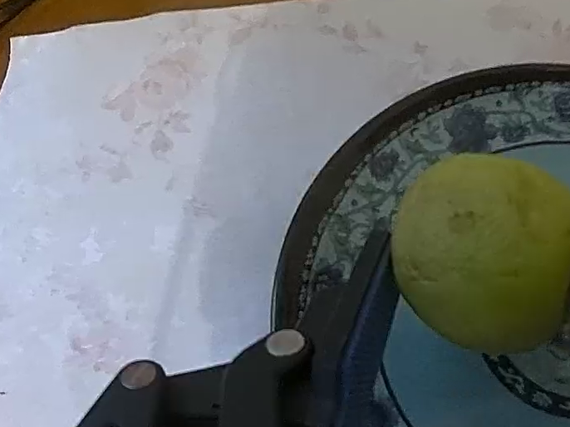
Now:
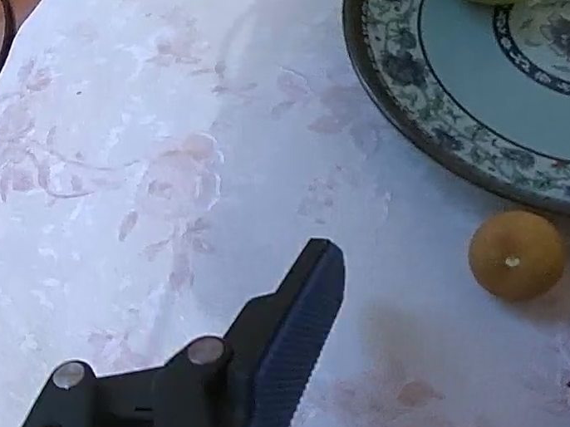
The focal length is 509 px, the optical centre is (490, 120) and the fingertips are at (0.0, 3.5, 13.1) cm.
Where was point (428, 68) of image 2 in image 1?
[395, 409]
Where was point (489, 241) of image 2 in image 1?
out of view
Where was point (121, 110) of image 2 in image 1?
[53, 420]
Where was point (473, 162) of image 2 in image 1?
out of view
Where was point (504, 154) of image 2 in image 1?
out of view
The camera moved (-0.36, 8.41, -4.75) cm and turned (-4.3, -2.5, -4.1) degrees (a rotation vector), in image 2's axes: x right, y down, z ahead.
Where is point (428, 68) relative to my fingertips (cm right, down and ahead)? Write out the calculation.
Same point in image 1: (395, 409)
Lens distortion: too large to triangulate
Depth by eye ≈ 17.2 cm
Right of the camera = (x − centre x) × depth ÷ focal length = (428 − 490) × 17.2 ÷ 509 = -2.1 cm
Down from the camera = (y − centre y) × depth ÷ focal length = (68 − 120) × 17.2 ÷ 509 = -1.8 cm
From the fingertips = (right, down, depth) − fingertips = (-2.1, -1.8, 17.2) − (0.0, 3.5, 13.1) = (-2.1, -5.3, 4.1) cm
Between the fingers? no
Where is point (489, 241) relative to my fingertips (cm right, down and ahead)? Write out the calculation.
Same point in image 1: out of view, so can't triangulate
Depth by eye ≈ 12.5 cm
Right of the camera = (x − centre x) × depth ÷ focal length = (489 − 490) × 12.5 ÷ 509 = 0.0 cm
Down from the camera = (y − centre y) × depth ÷ focal length = (241 − 120) × 12.5 ÷ 509 = 3.0 cm
From the fingertips = (right, down, depth) − fingertips = (0.0, 3.0, 12.5) − (0.0, 3.5, 13.1) = (0.0, -0.5, -0.6) cm
Between the fingers? yes
